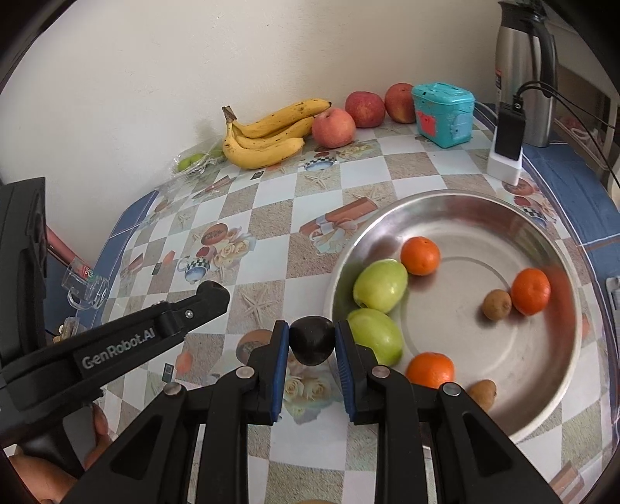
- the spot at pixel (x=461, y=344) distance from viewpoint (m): 0.159
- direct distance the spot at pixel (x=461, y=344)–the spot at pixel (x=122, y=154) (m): 0.882
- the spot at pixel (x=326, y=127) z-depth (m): 0.325
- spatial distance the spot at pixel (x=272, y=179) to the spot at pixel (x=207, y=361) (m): 0.282
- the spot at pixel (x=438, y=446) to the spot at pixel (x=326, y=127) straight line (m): 0.387
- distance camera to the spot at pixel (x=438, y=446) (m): 0.051
